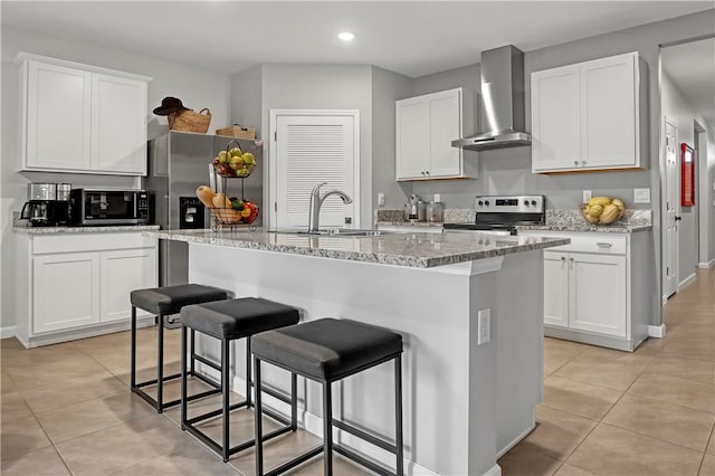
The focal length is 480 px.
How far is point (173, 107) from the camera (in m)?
4.56
